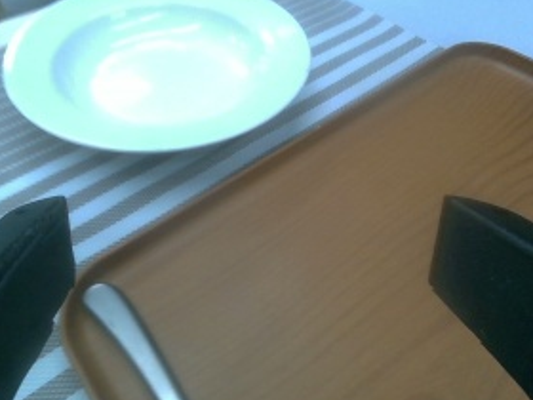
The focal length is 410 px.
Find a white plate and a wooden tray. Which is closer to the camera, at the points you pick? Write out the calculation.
White plate: at (157, 63), depth ≈ 32.3 cm
Wooden tray: at (303, 326), depth ≈ 19.4 cm
Depths: 19.4 < 32.3
Closer to the camera: wooden tray
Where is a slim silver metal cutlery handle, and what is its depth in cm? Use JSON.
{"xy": [109, 307], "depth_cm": 19.6}
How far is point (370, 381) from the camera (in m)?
0.179
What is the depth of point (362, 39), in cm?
35.6
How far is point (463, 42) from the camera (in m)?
0.329
